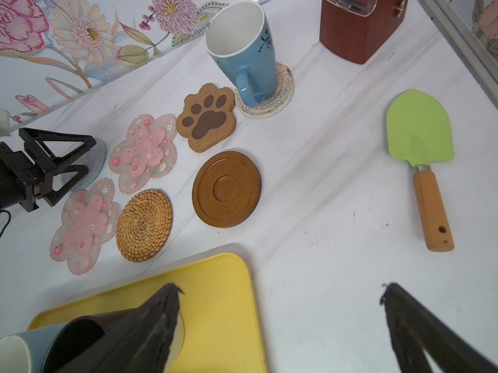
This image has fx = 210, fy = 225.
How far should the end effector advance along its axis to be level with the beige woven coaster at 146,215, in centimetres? 21.8 cm ahead.
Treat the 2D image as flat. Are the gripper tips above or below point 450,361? In the 2D image, the gripper tips are above point 450,361.
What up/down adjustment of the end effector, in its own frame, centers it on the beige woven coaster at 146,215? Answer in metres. Shift 0.120 m down.
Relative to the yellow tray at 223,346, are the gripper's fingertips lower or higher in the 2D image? In the 2D image, the gripper's fingertips appear higher than the yellow tray at 223,346.
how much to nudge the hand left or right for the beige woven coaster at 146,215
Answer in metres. Close to 0.211 m to the left.
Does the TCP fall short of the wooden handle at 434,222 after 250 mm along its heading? no
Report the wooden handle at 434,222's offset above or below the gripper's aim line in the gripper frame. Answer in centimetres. You'd move 4.4 cm down.
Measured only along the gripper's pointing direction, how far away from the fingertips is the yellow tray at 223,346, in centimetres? 7.8 cm along the approach axis.
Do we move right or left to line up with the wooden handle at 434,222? Right, judging by the image.
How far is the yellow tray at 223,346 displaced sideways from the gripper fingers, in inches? Maybe 2.6 in to the left.
